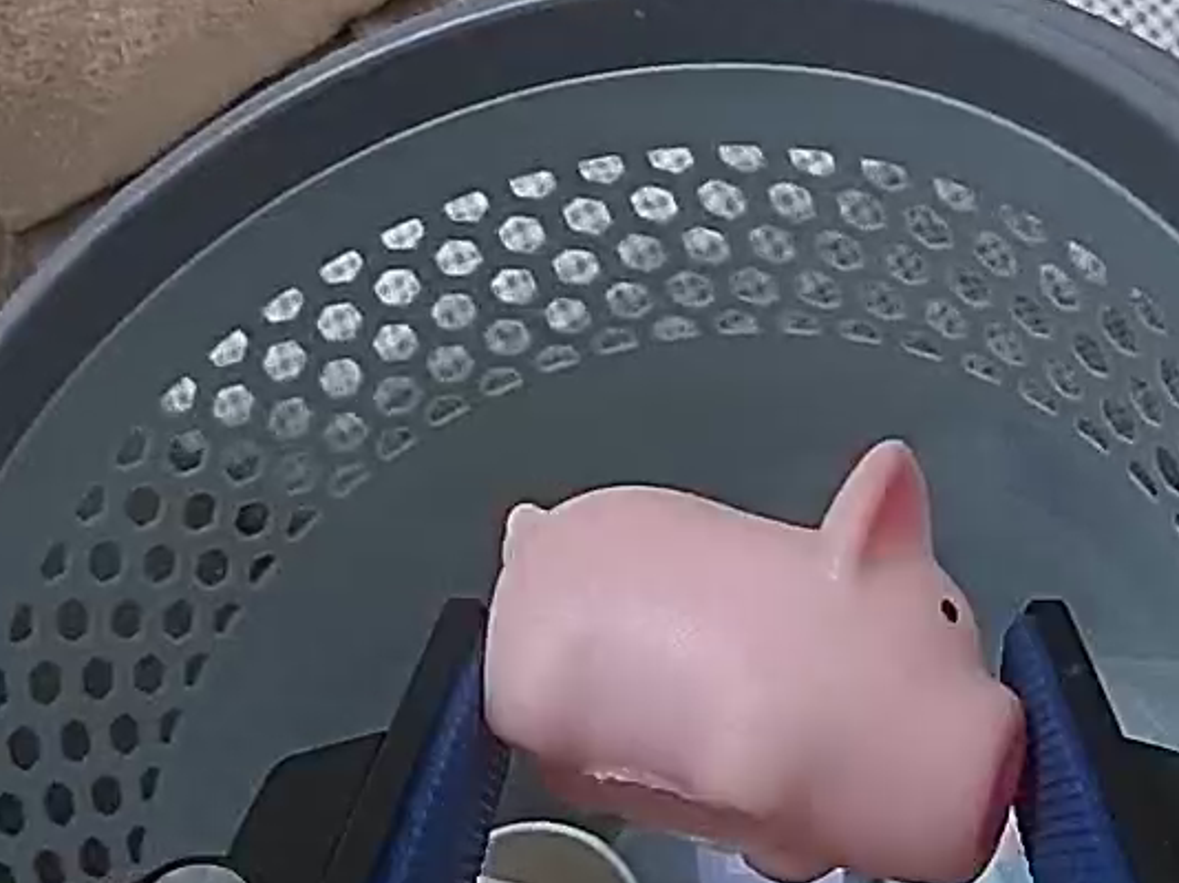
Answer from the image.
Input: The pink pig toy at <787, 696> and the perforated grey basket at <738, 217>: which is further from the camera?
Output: perforated grey basket
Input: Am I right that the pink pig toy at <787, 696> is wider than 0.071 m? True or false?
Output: False
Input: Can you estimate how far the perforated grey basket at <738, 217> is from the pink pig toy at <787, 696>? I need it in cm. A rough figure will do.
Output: 18
